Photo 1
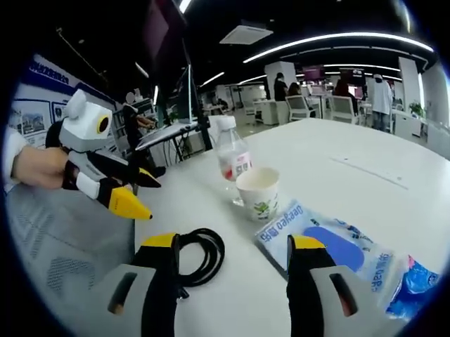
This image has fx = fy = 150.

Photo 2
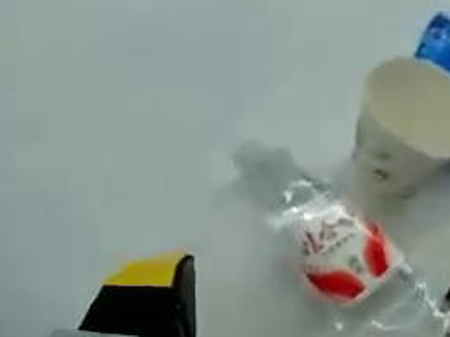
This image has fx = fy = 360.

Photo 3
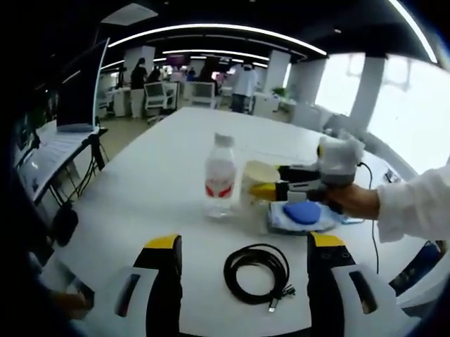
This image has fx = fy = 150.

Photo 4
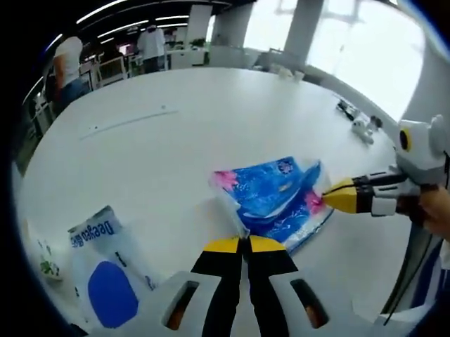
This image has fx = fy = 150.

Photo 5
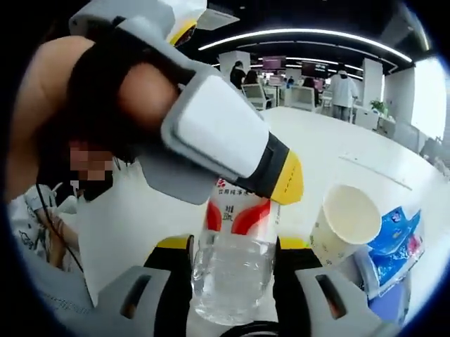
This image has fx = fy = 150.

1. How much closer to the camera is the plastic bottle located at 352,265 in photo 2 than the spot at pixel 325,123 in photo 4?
262 mm
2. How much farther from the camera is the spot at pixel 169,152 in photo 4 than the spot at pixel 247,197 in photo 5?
125 mm
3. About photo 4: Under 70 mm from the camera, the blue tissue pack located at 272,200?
No
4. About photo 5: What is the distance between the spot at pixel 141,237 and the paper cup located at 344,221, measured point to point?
246 mm
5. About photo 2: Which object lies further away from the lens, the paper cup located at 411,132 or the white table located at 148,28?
The white table
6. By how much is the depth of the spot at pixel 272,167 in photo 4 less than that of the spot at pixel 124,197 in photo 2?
81 mm
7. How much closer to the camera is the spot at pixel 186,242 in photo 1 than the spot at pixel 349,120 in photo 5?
1740 mm
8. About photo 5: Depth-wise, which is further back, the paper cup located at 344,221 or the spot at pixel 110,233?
The spot at pixel 110,233
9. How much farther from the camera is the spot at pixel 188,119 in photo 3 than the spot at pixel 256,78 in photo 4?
130 mm
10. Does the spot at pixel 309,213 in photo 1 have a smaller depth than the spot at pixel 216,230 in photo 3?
Yes
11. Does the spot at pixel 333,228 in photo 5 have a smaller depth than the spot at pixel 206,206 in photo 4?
Yes
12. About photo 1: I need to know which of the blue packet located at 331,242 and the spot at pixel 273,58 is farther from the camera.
The spot at pixel 273,58
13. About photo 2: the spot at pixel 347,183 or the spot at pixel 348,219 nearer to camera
The spot at pixel 348,219
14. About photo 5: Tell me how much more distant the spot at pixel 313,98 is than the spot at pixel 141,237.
1715 mm
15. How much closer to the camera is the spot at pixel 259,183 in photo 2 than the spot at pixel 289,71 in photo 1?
4151 mm
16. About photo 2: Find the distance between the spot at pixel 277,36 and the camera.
320 mm
